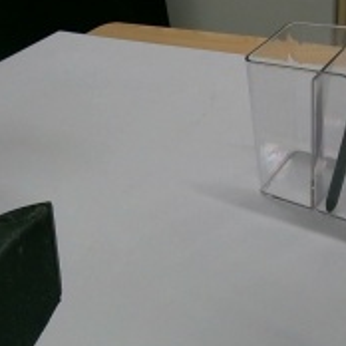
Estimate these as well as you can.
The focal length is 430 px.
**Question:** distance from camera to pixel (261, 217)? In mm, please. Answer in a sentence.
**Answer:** I'd say 285 millimetres.

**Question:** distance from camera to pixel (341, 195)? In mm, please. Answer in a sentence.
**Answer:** I'd say 256 millimetres.

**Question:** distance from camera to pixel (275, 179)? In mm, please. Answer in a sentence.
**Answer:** I'd say 285 millimetres.

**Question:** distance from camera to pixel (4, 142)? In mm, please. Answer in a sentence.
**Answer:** I'd say 442 millimetres.

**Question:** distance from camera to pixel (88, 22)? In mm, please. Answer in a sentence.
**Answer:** I'd say 1639 millimetres.

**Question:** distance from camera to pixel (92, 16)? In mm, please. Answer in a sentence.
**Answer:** I'd say 1643 millimetres.

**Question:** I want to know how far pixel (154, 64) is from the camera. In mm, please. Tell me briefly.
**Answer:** Somewhere near 521 millimetres.

